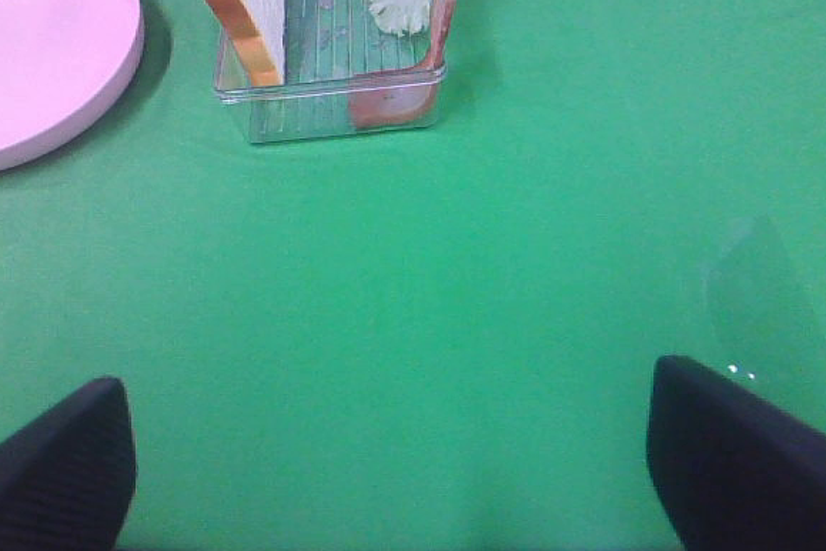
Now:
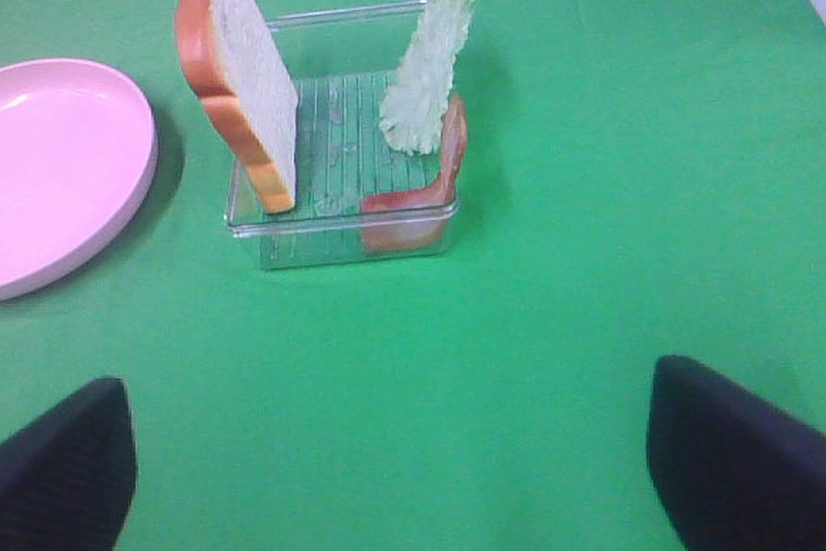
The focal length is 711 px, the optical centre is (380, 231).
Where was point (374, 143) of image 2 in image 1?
[364, 26]
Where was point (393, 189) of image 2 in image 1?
[382, 68]
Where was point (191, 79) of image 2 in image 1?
out of view
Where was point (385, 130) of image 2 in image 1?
[375, 13]
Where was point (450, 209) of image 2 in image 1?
[439, 73]
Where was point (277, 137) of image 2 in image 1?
[265, 12]
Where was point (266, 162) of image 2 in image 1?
[254, 34]
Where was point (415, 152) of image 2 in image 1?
[405, 32]
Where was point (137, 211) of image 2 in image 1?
[126, 92]
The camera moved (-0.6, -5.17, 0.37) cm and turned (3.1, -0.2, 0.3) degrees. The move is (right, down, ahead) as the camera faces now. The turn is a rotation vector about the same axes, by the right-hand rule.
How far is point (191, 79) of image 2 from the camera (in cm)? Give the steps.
Match in image 1: out of view, so can't triangulate
Depth by eye ≈ 37.5 cm
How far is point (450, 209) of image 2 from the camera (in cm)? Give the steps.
Match in image 1: (439, 73)
Lens distortion: small
Corrected for the turn = (439, 73) rotated by (-3.1, 0.2, -0.3) degrees = (440, 113)
Disparity in y = 113 - 209 = -96 px
Pixels from centre = 113 - 231 = -118 px
Depth = (focal length * move down - pixels from centre * move ahead) / disparity = (711 * (-5.17) - (-118) * 0.37) / (-96) = (-3675.87 - (-43.66)) / (-96) = -3632.21 / (-96) = 37.8 cm
